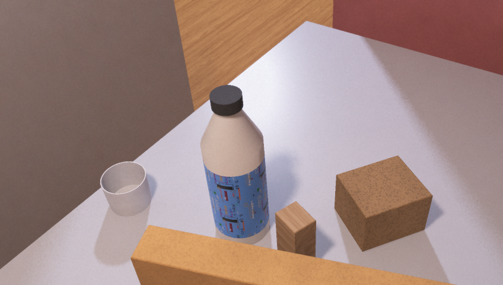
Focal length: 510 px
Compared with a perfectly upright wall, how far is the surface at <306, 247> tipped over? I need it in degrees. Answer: 0
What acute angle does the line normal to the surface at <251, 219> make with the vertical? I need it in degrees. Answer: 90
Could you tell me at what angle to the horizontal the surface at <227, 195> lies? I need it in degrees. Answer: 90
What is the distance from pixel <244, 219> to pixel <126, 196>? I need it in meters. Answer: 0.146
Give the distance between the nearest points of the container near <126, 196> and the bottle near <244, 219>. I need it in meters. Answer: 0.087
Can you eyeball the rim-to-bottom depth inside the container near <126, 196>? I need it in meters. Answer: 0.038
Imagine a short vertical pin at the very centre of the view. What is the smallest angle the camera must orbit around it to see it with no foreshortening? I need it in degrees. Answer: 42
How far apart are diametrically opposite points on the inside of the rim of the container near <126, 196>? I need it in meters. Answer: 0.051
